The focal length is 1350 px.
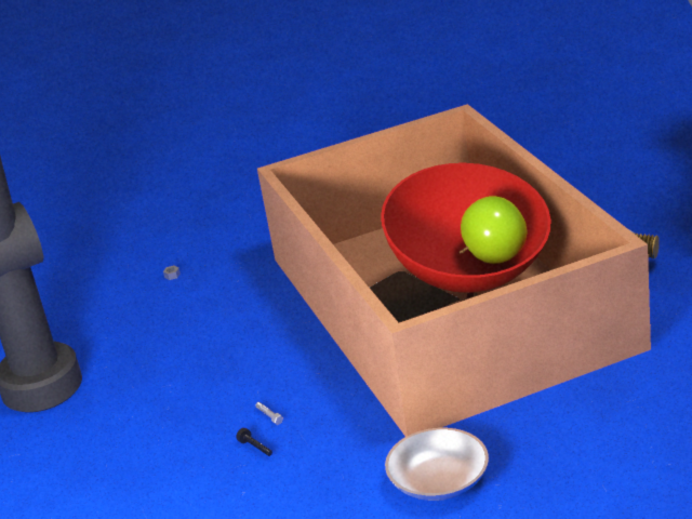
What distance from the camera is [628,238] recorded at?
1264mm

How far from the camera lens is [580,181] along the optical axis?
1.616 meters

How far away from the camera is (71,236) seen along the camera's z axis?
167.9 cm

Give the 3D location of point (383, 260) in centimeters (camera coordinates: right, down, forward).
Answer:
(4.2, 0.1, 152.0)

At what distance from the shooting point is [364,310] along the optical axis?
1.249 meters

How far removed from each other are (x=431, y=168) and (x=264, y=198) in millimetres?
207

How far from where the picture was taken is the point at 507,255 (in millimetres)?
1360

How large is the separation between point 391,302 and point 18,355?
386 mm

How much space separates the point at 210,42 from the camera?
85.61 inches

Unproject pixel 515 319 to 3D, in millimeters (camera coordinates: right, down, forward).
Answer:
(154, 55, 1230)

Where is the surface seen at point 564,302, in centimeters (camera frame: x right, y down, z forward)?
(20.2, 3.9, 124.3)

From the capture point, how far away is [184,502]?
1217mm

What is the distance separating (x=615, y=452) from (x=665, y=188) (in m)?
0.477

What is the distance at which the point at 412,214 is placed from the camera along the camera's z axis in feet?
4.638

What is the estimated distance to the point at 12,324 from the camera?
133.1 cm

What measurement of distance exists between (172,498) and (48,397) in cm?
21.2

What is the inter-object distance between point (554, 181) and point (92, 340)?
1.718ft
